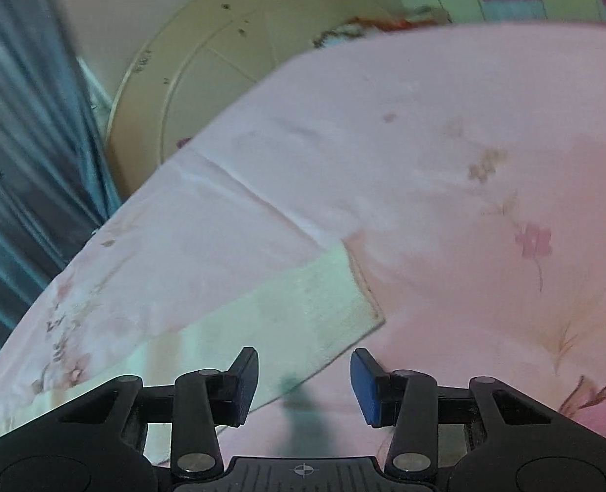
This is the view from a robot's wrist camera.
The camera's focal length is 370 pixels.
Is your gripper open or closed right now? Open
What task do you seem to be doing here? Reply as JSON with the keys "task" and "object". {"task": "handling or folding a cloth on a bed", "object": "pale green strip of cloth"}
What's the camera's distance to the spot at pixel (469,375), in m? 0.135
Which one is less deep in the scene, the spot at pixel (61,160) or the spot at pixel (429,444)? spot at pixel (429,444)
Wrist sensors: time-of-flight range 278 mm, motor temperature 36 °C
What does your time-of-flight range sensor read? 278 mm
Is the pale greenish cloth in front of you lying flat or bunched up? Lying flat
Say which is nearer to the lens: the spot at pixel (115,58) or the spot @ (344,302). spot @ (344,302)
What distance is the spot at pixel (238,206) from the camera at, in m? 0.350
